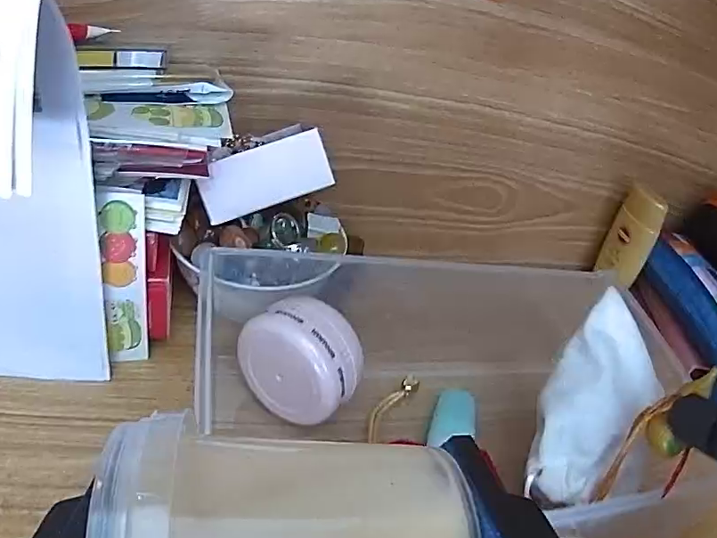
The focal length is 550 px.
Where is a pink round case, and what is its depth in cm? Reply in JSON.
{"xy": [301, 359], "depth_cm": 24.2}
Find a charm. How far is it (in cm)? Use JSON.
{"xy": [664, 434], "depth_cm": 16.9}
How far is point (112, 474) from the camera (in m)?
0.079
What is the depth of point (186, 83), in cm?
24.8
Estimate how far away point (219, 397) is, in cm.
28.9
